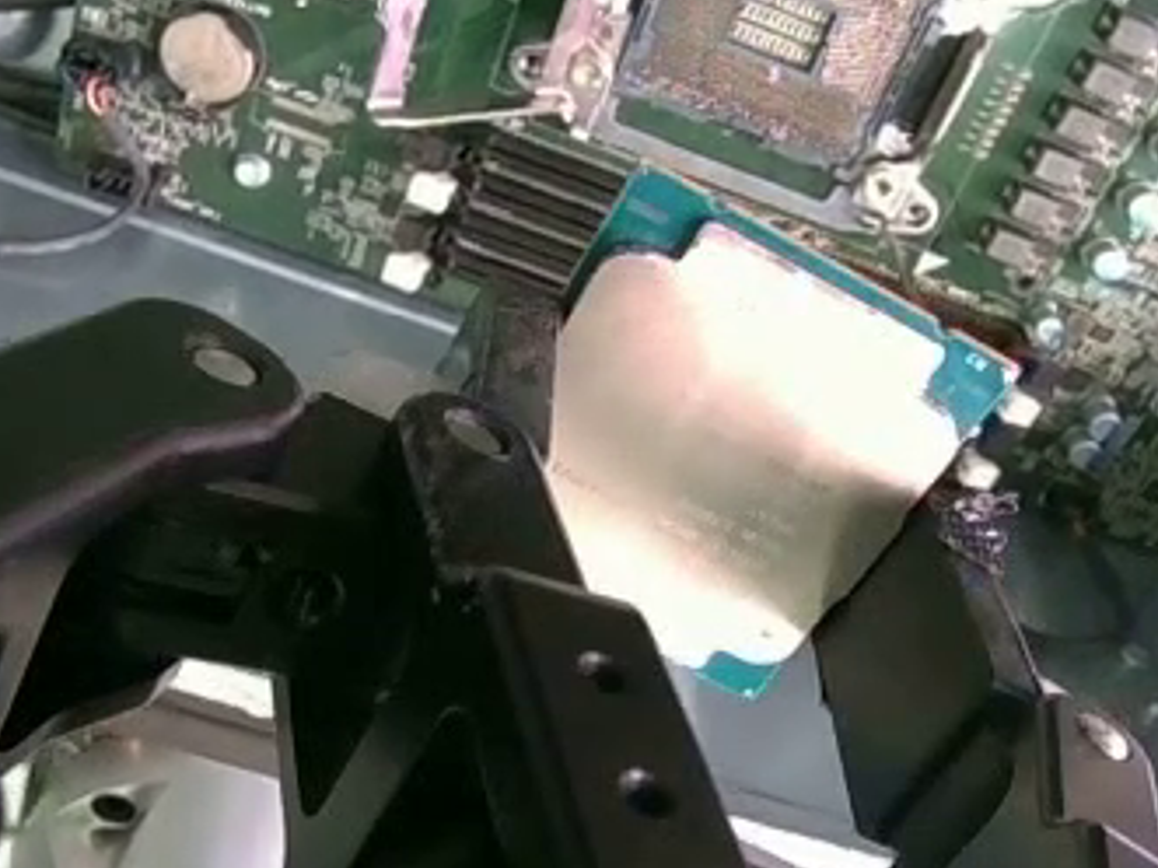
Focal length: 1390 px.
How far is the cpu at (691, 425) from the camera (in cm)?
14.7
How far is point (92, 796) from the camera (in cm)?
42.5
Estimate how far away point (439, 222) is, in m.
0.314
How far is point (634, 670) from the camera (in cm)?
8.9
